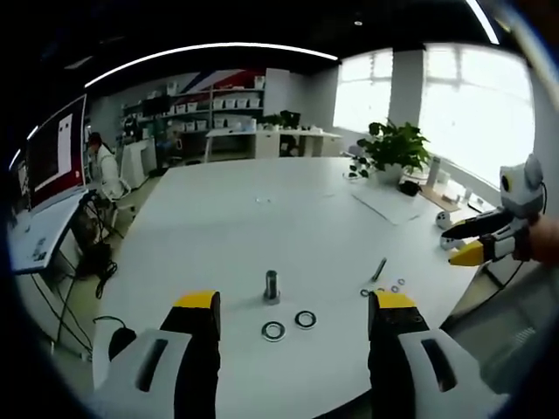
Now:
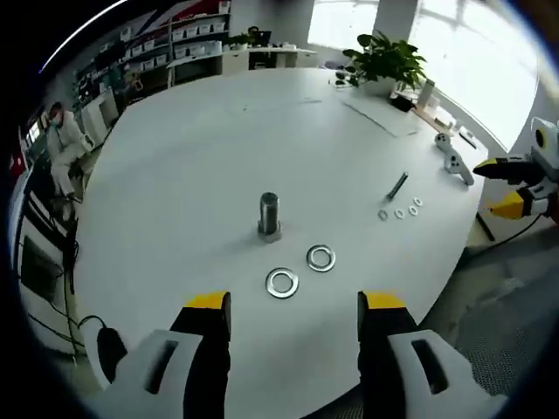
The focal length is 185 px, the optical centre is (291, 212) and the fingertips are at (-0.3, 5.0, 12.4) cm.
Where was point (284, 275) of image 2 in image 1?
[276, 326]
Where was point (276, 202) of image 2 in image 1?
[275, 277]
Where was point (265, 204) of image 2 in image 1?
[268, 277]
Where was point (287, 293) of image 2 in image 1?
[277, 339]
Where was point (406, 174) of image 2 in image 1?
[386, 258]
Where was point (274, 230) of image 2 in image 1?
[274, 296]
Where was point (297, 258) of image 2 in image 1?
[288, 318]
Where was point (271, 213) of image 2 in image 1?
[272, 284]
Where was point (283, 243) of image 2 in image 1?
[280, 307]
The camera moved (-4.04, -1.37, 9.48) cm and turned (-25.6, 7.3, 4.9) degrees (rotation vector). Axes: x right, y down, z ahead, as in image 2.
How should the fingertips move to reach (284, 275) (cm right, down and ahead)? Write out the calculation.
Match in image 1: (276, 326)
Lens distortion: too large to triangulate
Depth by eye ~ 20.3 cm
Right of the camera ~ -0.8 cm
Down from the camera ~ 7.1 cm
Offset = (right, down, depth) - fingertips = (-0.8, 7.1, 20.3) - (-0.3, 5.0, 12.4) = (-0.5, 2.1, 7.9) cm
Between the fingers? no
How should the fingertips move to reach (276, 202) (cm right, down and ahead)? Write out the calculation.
Match in image 1: (275, 277)
Lens distortion: small
Corrected for the turn = (275, 277) rotated by (25.6, -7.3, -4.9) degrees = (254, 194)
Parallax in x = 254 - 276 = -22 px
Pixels from centre = 254 - 291 = -37 px
Depth = (focal length * move right - pixels from centre * move ahead) / parallax = (185 * (-4.04) - (-37) * 9.48) / (-22) = (-747.4 - (-350.76)) / (-22) = -396.64 / (-22) = 18.0 cm
Right of the camera = (x - centre x) * depth / focal length = (276 - 291) * 18.0 / 185 = -1.5 cm
Down from the camera = (y - centre y) * depth / focal length = (202 - 212) * 18.0 / 185 = -1.0 cm
Offset = (right, down, depth) - fingertips = (-1.5, -1.0, 18.0) - (-0.3, 5.0, 12.4) = (-1.2, -6.0, 5.6) cm
Between the fingers? no
